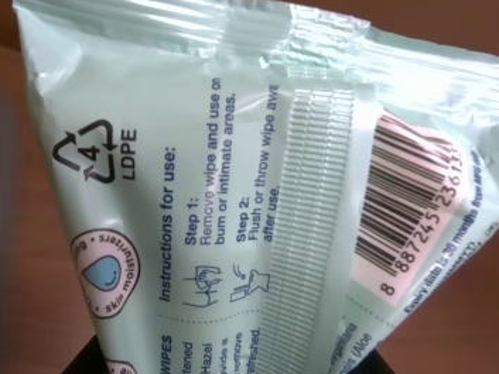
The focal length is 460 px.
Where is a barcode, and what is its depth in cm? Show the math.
Pixel: (416, 179)
Edges: (394, 303), (425, 130)
Size in the image = sqrt((425 - 394)^2 + (303 - 130)^2) = 176 px
Physical size: about 2.8 cm
Distance = focal length * physical size / size in the image = 460 * 2.8 / 176 = 7.3 cm
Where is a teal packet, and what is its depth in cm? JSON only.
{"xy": [296, 153], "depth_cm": 6.8}
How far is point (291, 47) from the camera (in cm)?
8.4
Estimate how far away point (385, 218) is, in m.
0.073
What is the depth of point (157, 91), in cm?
6.7
